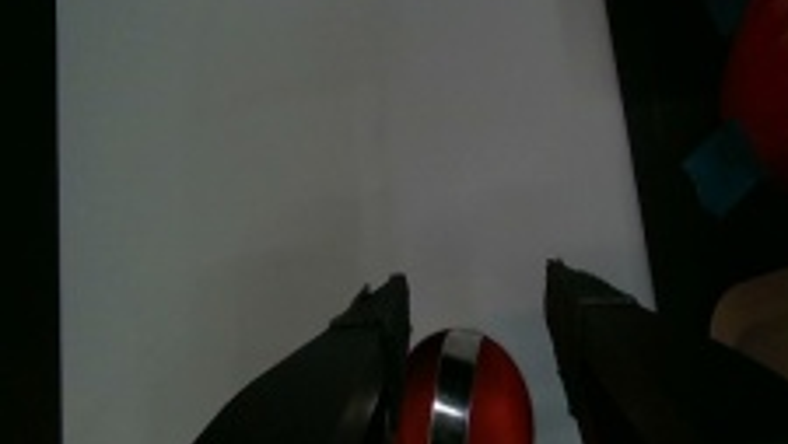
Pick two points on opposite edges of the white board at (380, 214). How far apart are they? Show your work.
True size: about 26.2 cm
Edge pixels: (60, 218), (634, 212)
Apparent size = sqrt((634 - 60)^2 + (218 - 212)^2) = 574 px
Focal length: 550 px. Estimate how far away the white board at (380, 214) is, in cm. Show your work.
Depth = focal length * true size / apparent size = 550 * 26.2 / 574 = 25.1 cm
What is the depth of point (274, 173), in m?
0.25
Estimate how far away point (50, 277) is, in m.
0.25
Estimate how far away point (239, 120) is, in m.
0.25
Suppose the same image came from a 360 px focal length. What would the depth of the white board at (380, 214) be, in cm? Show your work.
Depth = focal length * true size / apparent size = 360 * 26.2 / 574 = 16.4 cm
